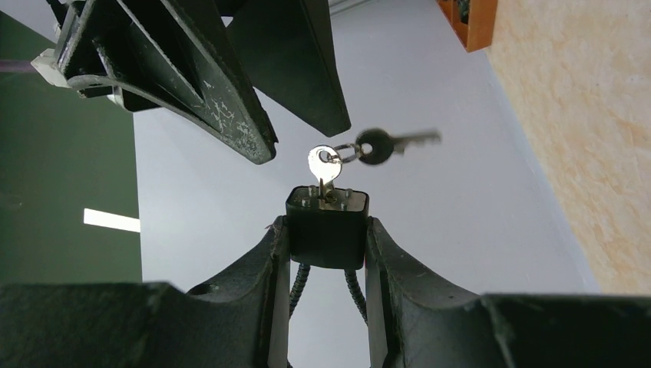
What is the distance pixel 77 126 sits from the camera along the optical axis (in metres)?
1.76

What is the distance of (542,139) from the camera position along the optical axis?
0.59 metres

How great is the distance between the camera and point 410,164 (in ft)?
2.37

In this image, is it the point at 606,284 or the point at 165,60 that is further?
the point at 606,284

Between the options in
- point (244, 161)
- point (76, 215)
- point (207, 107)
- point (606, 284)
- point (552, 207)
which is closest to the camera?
point (207, 107)

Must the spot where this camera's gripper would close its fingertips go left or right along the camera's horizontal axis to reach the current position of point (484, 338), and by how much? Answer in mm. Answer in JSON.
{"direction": "right", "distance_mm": 19}

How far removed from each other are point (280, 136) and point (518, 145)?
529 mm

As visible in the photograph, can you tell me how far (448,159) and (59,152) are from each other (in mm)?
1991

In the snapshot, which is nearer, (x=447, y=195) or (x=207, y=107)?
(x=207, y=107)

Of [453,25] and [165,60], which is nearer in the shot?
[165,60]

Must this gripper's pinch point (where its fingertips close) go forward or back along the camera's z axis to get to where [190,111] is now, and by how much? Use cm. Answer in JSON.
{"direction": "back", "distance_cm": 2.0}

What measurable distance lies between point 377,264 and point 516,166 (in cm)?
67.2

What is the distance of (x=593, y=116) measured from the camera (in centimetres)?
43.4

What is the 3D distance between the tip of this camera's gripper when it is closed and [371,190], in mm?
586

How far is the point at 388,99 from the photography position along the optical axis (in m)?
0.77

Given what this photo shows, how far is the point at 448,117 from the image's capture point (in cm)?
72.6

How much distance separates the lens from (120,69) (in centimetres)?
13.8

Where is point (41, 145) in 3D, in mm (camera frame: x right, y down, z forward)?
(-1565, -209, 1769)

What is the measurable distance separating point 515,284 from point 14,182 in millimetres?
2341

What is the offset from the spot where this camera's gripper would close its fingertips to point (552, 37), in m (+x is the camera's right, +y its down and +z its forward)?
(0.315, -0.227, 0.317)

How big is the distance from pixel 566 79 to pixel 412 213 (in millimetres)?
352

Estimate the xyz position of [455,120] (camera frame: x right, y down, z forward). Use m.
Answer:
(0.272, -0.138, 0.721)

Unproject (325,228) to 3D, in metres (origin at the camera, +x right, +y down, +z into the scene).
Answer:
(-0.002, 0.017, 0.132)

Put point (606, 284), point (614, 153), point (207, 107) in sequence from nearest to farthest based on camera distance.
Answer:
point (207, 107)
point (614, 153)
point (606, 284)

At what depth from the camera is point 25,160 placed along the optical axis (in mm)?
1769

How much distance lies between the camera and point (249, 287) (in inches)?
2.92

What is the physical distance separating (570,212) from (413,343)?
0.64 m
